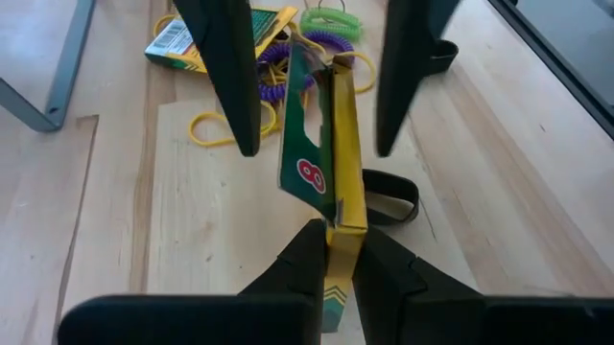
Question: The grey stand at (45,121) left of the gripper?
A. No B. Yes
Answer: B

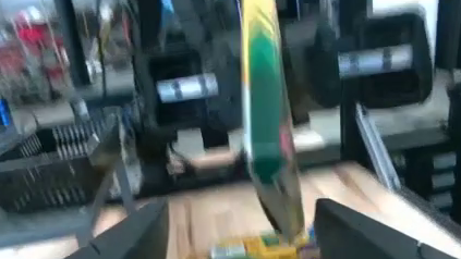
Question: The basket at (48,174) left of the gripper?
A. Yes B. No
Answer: A

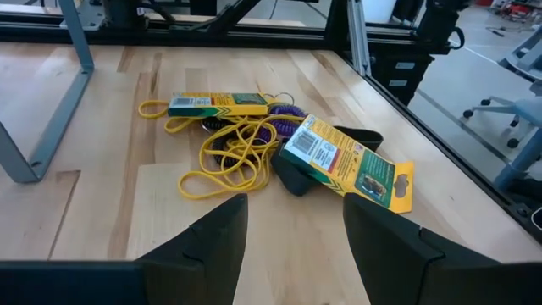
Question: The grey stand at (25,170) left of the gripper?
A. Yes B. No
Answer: A

